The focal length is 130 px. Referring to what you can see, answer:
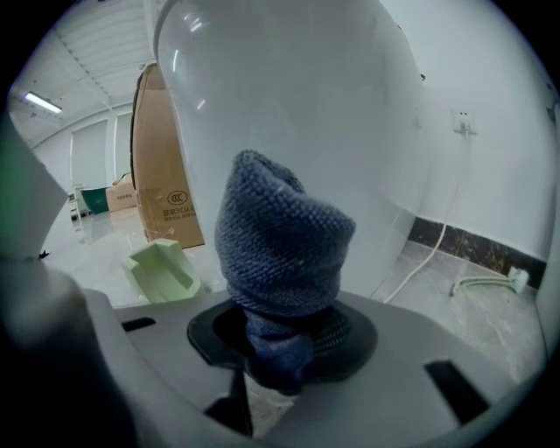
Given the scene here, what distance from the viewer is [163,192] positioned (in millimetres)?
308

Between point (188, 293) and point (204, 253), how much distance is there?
0.766 feet

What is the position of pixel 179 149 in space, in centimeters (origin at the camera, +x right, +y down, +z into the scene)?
(-30.5, -20.9, 30.2)

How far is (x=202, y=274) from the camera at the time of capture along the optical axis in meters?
0.31

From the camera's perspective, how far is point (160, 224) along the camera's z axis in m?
0.32

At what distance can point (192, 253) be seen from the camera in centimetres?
36.6

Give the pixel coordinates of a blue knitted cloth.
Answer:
[282,245]

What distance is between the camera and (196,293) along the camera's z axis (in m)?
0.17

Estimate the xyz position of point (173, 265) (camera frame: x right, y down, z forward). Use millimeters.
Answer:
(-193, 80, 186)

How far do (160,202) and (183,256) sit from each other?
0.839 ft

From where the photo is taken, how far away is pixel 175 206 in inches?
13.23

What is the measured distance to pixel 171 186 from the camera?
31.8 centimetres

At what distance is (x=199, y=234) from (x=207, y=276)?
0.509ft

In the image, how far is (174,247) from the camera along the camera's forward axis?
0.18 m
